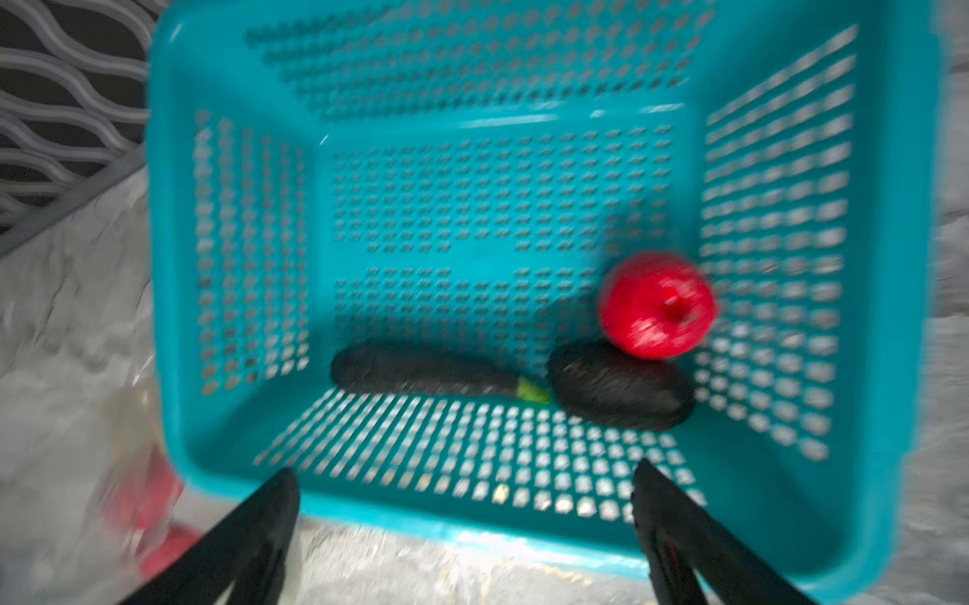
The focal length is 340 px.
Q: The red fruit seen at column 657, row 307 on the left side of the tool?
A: No
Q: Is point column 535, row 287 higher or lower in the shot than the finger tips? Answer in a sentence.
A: In the shot, point column 535, row 287 appears higher than the finger tips.
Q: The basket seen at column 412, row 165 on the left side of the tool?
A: Yes
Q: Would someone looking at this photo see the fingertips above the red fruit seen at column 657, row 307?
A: No.
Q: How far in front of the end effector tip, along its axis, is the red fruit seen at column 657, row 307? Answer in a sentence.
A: For the fingertips to be even with the red fruit seen at column 657, row 307, the arm must advance 10.0 centimeters.
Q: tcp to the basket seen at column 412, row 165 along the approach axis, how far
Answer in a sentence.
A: Along where the gripper points, the separation between its tips and the basket seen at column 412, row 165 is 22.0 centimeters.
